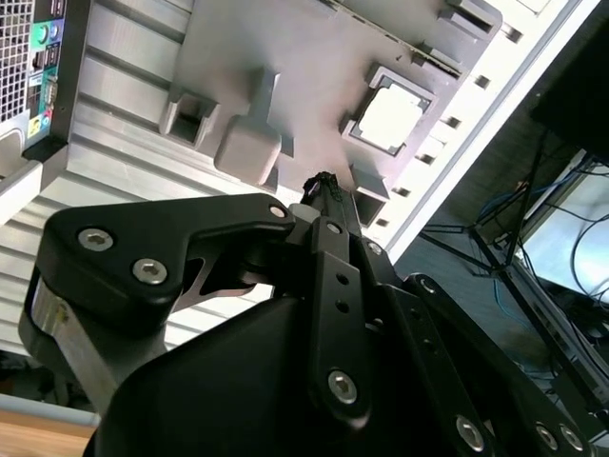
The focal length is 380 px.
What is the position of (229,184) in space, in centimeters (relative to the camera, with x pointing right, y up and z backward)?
(-7.1, 4.0, -36.6)

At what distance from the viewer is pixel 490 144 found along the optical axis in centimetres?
124.7

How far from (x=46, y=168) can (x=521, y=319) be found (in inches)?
76.44

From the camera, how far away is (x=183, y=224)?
92mm

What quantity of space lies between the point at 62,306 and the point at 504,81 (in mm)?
359

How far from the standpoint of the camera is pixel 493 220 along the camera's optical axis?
1.337 meters

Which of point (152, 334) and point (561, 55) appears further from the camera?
point (561, 55)

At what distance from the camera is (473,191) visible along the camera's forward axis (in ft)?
4.430

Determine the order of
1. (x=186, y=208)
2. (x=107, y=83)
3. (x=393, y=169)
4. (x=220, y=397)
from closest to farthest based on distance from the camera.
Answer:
(x=220, y=397) → (x=186, y=208) → (x=107, y=83) → (x=393, y=169)

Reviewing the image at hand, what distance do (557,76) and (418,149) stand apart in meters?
1.090

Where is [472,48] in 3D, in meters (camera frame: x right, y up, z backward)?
(0.135, 0.142, -0.298)

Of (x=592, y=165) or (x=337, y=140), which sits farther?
(x=592, y=165)

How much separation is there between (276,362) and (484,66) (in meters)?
0.328

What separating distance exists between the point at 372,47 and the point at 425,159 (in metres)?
0.119

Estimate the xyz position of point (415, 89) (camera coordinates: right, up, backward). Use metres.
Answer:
(0.090, 0.109, -0.303)

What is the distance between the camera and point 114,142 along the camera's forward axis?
0.338 meters

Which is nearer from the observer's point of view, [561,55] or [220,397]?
[220,397]

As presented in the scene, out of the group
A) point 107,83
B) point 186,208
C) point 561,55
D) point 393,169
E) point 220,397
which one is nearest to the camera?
point 220,397

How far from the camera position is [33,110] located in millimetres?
274

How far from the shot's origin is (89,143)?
0.337 metres

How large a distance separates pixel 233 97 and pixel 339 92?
0.290 ft

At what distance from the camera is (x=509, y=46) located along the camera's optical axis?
0.305 m

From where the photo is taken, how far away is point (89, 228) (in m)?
0.078
